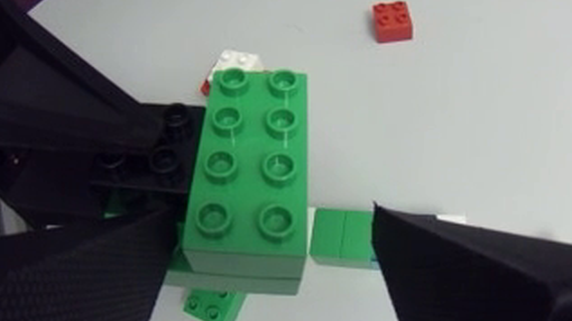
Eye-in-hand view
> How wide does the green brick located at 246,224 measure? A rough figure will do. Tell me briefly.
That'd be about 0.03 meters.
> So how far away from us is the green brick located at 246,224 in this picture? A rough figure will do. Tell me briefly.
Depth: 0.10 meters.
